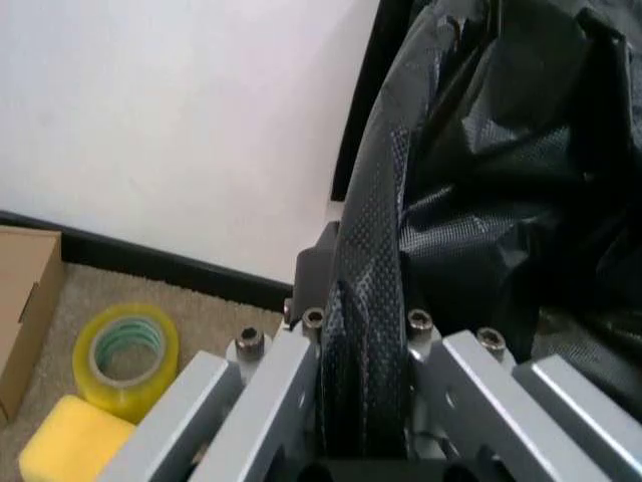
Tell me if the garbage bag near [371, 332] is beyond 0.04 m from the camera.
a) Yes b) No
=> a
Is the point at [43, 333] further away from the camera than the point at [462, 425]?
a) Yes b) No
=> a
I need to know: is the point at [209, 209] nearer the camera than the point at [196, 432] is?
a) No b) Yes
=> a
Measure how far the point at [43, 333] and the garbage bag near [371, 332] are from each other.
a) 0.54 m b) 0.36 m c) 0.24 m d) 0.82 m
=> a
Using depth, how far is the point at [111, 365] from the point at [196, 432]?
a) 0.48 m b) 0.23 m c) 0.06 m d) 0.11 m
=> a
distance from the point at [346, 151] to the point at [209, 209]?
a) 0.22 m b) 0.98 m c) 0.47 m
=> a
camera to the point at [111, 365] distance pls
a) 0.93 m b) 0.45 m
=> b
